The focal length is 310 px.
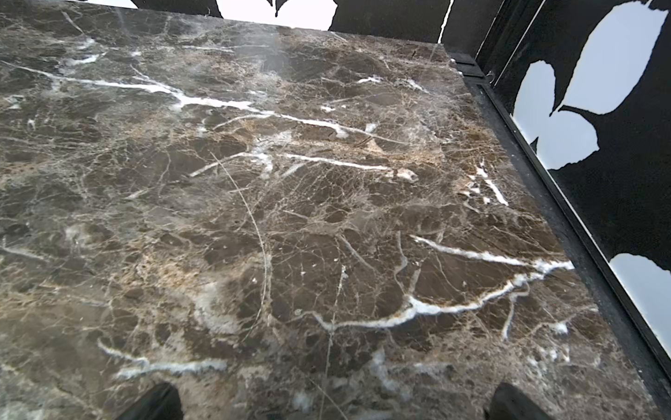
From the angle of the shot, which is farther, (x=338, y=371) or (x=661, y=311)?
(x=661, y=311)

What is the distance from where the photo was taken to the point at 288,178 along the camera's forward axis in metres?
0.223

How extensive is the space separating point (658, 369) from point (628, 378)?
0.027m

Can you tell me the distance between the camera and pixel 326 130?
0.260m

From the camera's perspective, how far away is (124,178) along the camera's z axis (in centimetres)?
19.9

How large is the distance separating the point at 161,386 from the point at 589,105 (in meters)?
0.413

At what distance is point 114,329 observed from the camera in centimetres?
14.7

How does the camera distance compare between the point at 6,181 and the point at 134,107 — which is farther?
the point at 134,107

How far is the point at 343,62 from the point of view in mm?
331

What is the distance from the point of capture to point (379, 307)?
17.7cm

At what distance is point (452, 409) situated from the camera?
152 mm

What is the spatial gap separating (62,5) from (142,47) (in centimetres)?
10.7

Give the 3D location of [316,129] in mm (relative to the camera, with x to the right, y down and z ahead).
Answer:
(-16, -61, 259)

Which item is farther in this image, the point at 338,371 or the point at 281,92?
the point at 281,92

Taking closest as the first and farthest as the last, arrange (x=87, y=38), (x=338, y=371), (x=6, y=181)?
(x=338, y=371)
(x=6, y=181)
(x=87, y=38)

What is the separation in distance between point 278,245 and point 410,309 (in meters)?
0.086

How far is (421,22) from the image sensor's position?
39.3 cm

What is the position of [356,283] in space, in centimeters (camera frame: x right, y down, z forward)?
(1.2, 4.1, 18.3)

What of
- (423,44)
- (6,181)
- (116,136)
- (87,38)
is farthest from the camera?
(423,44)

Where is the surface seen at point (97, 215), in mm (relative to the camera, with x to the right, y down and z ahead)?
(-141, 3, 181)

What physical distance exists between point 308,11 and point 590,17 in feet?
0.965

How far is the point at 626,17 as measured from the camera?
0.292 meters

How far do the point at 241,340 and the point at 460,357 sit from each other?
116 mm
